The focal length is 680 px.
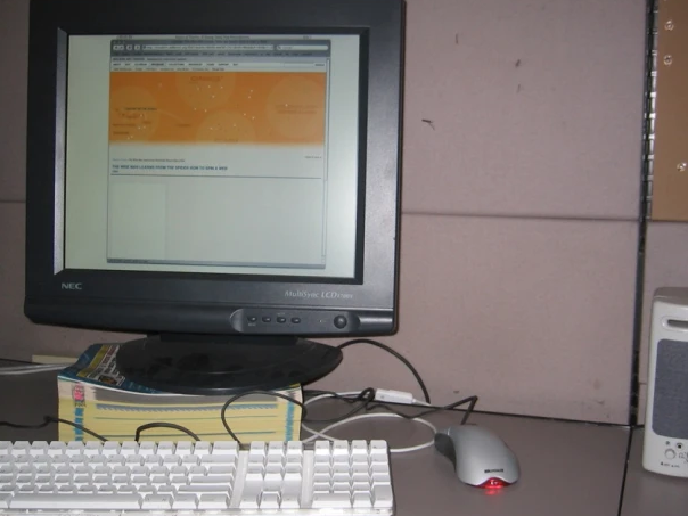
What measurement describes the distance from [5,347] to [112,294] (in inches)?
14.6

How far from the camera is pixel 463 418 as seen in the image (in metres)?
0.84

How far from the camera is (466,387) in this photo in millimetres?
897

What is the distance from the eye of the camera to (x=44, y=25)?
30.8 inches

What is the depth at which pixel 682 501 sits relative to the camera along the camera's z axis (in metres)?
0.66

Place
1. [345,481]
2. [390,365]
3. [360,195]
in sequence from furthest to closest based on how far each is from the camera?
[390,365], [360,195], [345,481]

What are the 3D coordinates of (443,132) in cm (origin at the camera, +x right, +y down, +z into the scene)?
(13, -16, 88)

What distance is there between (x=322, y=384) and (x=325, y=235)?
26 centimetres

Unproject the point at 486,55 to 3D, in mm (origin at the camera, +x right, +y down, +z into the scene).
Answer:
(180, -256, 862)

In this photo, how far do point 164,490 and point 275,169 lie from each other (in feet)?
1.19

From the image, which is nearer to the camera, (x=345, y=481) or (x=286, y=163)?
(x=345, y=481)

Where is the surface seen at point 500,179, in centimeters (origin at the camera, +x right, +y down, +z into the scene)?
(20, -10, 87)

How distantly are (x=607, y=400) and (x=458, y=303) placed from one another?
0.22 metres

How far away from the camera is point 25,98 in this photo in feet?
3.30

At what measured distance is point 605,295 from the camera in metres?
0.85

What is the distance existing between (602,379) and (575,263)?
0.49 ft

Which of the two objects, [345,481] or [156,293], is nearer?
[345,481]

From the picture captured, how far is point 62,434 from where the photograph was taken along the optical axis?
2.43 feet

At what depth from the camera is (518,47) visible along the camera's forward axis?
0.85 meters

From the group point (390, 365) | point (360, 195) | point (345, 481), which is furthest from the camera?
point (390, 365)

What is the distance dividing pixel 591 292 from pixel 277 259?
0.39 metres

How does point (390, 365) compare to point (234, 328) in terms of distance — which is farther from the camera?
point (390, 365)

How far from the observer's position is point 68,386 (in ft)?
2.42
